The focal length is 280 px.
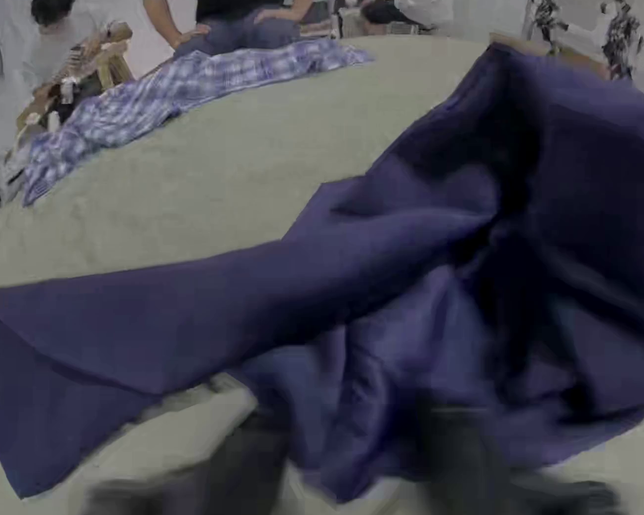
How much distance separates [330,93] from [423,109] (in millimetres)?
99

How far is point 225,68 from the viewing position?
36.6 centimetres

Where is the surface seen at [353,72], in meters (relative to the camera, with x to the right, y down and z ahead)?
(0.033, -0.234, 0.306)

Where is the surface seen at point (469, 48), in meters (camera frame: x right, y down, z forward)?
(0.290, -0.449, 0.427)

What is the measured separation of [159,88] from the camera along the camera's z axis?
34.5 cm

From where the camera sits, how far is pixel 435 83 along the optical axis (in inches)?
10.89

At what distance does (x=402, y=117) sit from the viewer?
8.65 inches

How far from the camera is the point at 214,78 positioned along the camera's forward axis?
0.357 meters

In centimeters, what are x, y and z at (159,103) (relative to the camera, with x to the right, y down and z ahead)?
(-24.0, -22.6, 33.0)

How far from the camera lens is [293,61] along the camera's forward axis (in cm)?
36.1

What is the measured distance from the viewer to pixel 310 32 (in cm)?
52.2

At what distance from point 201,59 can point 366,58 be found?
0.267 metres

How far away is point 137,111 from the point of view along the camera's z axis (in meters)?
0.324

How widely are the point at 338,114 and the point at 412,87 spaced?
0.111m

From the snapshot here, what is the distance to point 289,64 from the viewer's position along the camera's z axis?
0.358 m

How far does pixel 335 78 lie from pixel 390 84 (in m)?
0.067

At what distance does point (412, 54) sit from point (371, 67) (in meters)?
0.123
